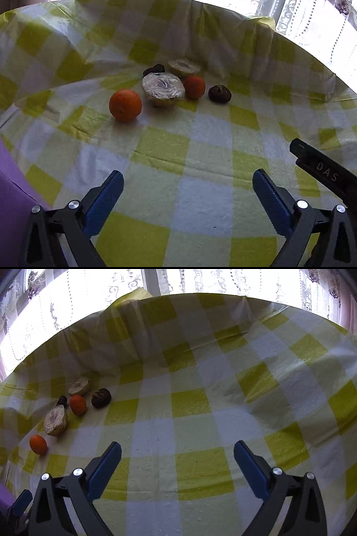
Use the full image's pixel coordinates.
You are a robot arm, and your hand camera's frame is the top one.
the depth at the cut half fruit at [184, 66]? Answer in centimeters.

It's about 29.6 centimeters away.

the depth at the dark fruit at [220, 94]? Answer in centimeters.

It's about 26.9 centimeters away.

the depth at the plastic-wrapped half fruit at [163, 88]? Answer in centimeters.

It's about 21.4 centimeters away.

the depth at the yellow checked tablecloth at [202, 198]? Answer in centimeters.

It's about 14.4 centimeters away.

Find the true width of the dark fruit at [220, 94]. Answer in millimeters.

Maybe 44 millimeters.

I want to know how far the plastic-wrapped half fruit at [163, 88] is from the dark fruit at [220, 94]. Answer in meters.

The distance is about 0.106 meters.

